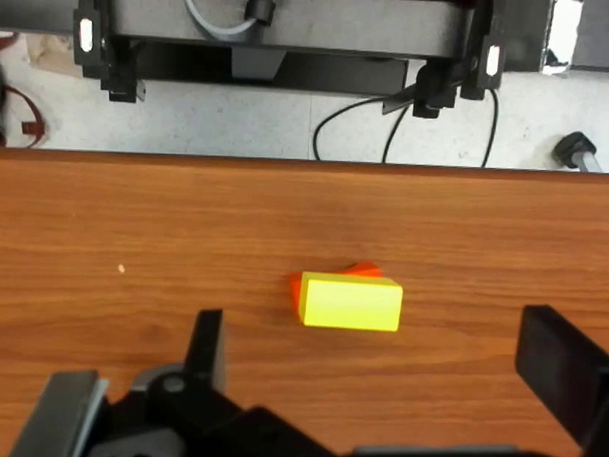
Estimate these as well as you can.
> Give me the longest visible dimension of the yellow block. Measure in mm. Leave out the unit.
67
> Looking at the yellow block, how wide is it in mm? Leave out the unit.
35
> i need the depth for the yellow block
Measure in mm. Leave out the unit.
357
